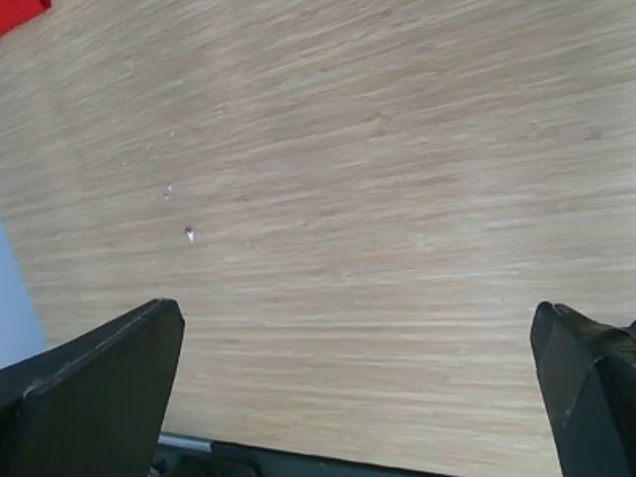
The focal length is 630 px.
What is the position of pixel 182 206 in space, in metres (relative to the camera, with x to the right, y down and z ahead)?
(-0.122, -0.029, 0.575)

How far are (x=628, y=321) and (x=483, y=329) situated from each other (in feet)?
0.318

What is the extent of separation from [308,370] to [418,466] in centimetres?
12.2

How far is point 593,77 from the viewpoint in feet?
1.094

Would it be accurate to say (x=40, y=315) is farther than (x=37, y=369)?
Yes

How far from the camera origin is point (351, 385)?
51.9cm

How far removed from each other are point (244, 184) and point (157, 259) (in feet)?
0.510

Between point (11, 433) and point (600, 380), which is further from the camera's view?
point (600, 380)

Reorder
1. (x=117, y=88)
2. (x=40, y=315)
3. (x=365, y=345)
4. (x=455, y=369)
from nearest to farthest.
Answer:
(x=455, y=369)
(x=365, y=345)
(x=117, y=88)
(x=40, y=315)

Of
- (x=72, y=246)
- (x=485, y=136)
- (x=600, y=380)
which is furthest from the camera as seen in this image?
(x=72, y=246)

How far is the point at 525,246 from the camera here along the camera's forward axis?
1.274 ft

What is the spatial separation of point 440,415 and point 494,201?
17.9 cm

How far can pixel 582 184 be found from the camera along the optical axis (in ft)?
1.164

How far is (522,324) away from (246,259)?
0.244 m

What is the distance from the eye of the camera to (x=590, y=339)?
11.3cm

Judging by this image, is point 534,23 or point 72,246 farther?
point 72,246

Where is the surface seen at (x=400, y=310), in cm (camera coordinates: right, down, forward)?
(6.2, 5.4, 46.4)

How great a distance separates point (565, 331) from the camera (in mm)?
126

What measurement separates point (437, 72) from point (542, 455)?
0.273 metres

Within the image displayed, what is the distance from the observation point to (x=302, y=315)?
527mm

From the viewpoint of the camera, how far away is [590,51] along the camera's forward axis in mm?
330

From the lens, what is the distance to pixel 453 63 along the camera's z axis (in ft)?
1.245

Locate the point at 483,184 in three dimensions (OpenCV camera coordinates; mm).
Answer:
(106, -35, 392)
